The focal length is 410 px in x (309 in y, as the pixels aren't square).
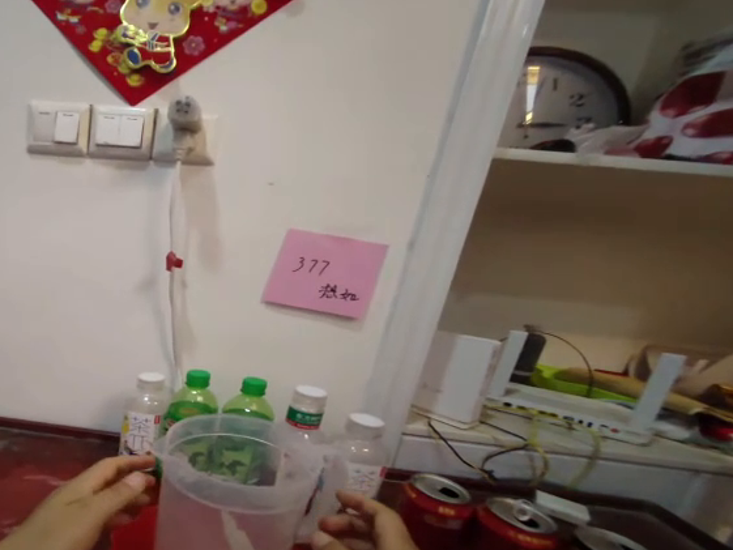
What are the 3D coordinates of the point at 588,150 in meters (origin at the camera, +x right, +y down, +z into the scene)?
(0.244, -0.197, 0.698)

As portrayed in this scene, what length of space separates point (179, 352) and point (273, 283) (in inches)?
7.61

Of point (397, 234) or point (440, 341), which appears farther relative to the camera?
point (440, 341)

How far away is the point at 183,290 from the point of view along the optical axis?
0.538m

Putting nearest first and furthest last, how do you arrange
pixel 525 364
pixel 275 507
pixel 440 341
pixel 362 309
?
pixel 275 507 → pixel 362 309 → pixel 440 341 → pixel 525 364

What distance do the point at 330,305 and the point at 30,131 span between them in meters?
0.519

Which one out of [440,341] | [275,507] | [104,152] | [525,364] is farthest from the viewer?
[525,364]

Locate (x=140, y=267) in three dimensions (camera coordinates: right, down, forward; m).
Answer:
(-0.303, -0.021, 0.522)

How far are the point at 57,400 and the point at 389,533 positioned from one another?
51.0 cm

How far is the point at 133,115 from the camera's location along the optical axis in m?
0.493

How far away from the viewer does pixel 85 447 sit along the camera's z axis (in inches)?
19.03

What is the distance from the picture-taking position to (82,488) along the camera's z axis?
0.732 ft

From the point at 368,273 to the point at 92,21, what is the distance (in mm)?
555

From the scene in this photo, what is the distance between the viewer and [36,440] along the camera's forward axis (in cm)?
45.6

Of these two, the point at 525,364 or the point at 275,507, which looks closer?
the point at 275,507

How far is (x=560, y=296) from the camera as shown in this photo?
63.02 inches

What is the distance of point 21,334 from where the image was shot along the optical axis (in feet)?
1.563

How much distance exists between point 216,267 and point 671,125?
0.811m

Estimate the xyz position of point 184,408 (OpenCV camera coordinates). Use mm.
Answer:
(-221, 232, 483)

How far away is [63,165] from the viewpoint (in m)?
0.478

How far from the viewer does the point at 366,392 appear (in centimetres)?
63.4

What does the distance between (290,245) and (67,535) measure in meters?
0.487

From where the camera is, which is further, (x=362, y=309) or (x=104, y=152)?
(x=362, y=309)
